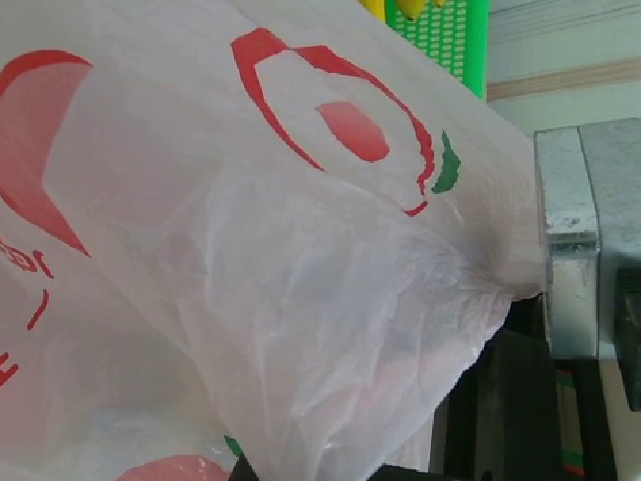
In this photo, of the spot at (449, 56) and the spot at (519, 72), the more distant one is the spot at (519, 72).
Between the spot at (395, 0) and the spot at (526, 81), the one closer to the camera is the spot at (395, 0).
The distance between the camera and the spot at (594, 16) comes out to 29.3 inches.
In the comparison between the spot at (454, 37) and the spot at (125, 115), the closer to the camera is the spot at (125, 115).
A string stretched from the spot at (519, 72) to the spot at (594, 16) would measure 4.5 inches.
